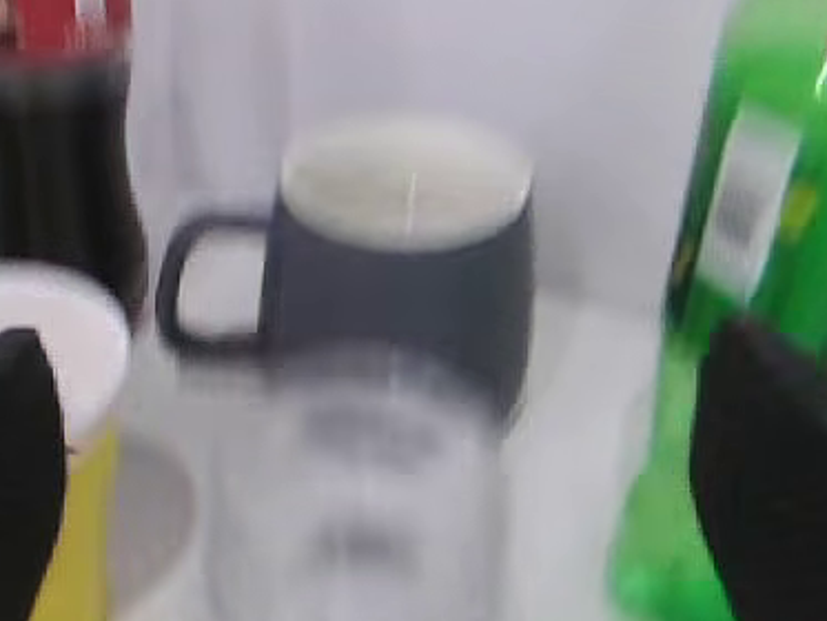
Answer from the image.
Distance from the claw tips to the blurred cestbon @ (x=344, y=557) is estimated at 21.0cm.
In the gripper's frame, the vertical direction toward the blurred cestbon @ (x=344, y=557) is down.
